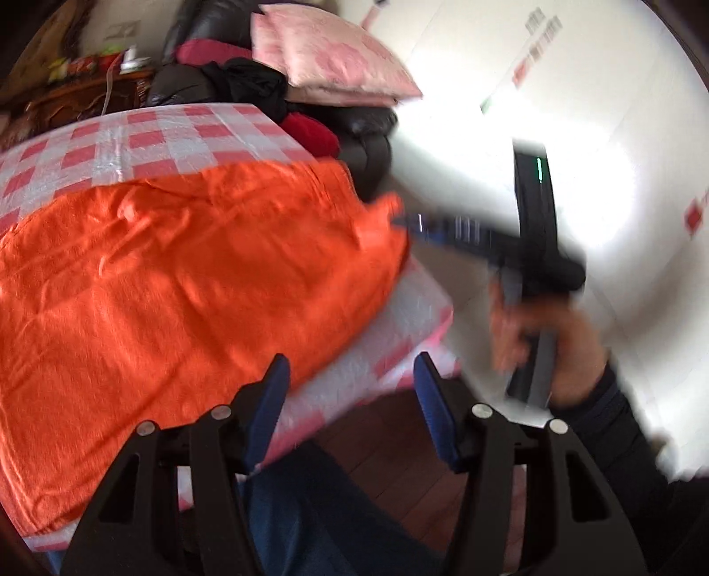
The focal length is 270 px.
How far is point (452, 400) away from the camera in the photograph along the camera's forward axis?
81 mm

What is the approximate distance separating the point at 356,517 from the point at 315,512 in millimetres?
41

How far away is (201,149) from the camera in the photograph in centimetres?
29.6

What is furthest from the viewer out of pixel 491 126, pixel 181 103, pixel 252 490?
pixel 491 126

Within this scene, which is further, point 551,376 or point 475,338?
point 475,338

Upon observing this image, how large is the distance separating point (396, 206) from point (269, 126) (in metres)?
0.322

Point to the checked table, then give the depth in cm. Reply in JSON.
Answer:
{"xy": [155, 133], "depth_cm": 28.1}

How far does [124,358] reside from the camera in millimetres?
125

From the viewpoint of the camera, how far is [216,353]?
0.521 feet

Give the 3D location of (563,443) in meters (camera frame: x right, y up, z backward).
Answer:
(0.061, -0.044, -0.052)

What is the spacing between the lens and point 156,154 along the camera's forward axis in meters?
0.254

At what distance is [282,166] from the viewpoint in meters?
0.274

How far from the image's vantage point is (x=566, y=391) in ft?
0.513

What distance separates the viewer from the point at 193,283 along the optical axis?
177 mm

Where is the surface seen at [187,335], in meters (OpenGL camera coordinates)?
(-0.109, -0.029, -0.155)

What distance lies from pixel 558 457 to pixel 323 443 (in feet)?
2.671

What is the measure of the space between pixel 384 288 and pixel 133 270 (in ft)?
0.715

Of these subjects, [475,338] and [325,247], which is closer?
[325,247]
